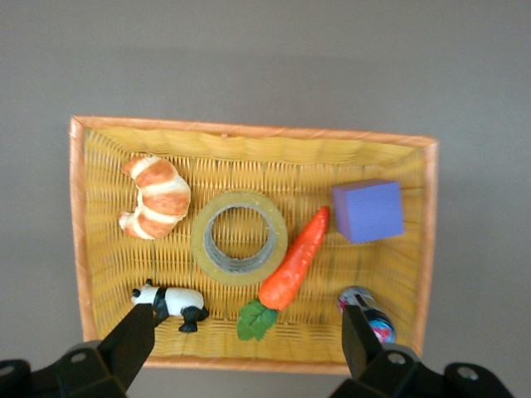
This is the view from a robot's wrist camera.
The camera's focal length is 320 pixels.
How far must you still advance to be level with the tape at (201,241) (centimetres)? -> Looks like 20.5 cm.
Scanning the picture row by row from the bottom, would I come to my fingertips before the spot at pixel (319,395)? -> No.
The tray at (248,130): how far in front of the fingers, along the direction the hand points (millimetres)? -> The tray at (248,130): 191 mm.
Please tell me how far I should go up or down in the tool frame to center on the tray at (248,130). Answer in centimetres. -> It's 12.3 cm up.
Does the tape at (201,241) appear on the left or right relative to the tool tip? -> The answer is left.
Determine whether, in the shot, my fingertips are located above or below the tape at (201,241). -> The fingertips appear below the tape at (201,241) in the shot.
